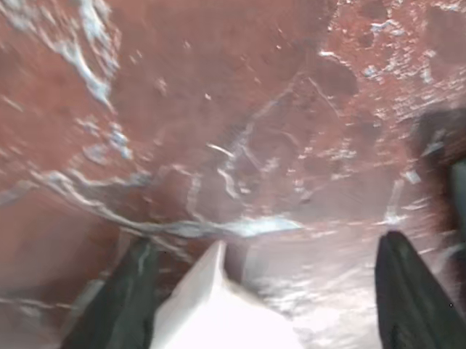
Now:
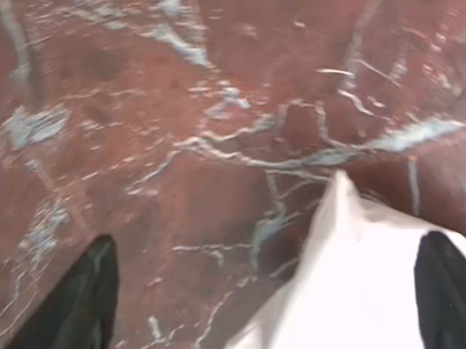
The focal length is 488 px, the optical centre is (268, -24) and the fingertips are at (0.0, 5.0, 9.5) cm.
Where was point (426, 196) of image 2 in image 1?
[252, 284]
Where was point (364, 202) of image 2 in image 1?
[225, 275]
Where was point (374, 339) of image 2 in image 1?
out of view
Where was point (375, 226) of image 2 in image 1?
[233, 297]
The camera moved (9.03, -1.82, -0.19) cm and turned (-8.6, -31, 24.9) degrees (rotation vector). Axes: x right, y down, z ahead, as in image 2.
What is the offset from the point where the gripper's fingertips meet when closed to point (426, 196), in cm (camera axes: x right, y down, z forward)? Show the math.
In image 1: (252, 284)
Lens distortion: small
With the camera's turn undone = (252, 284) rotated by (8.6, 31, -24.9) degrees = (664, 158)
Parallax in x = 664 - 426 = 238 px
Pixels from centre = 664 - 268 = 396 px
Depth = (focal length * move right - pixels from centre * move ahead) / parallax = (488 * 9.03 - 396 * (-0.19)) / 238 = (4406.64 - (-75.24)) / 238 = 4481.88 / 238 = 18.8 cm
Right of the camera ~ 6.1 cm
Down from the camera ~ 8.0 cm
Offset = (right, down, depth) - fingertips = (6.1, 8.0, 18.8) - (0.0, 5.0, 9.5) = (6.1, 3.0, 9.3) cm
Would the fingertips close on that exact spot? no
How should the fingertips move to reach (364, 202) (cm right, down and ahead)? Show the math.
In image 1: (225, 275)
Lens distortion: small
With the camera's turn undone = (225, 275) rotated by (8.6, 31, -24.9) degrees = (625, 154)
Parallax in x = 625 - 364 = 261 px
Pixels from centre = 625 - 268 = 357 px
Depth = (focal length * move right - pixels from centre * move ahead) / parallax = (488 * 9.03 - 357 * (-0.19)) / 261 = (4406.64 - (-67.83)) / 261 = 4474.47 / 261 = 17.1 cm
Right of the camera ~ 3.4 cm
Down from the camera ~ 7.5 cm
Offset = (right, down, depth) - fingertips = (3.4, 7.5, 17.1) - (0.0, 5.0, 9.5) = (3.4, 2.5, 7.6) cm
Would the fingertips close on that exact spot? no
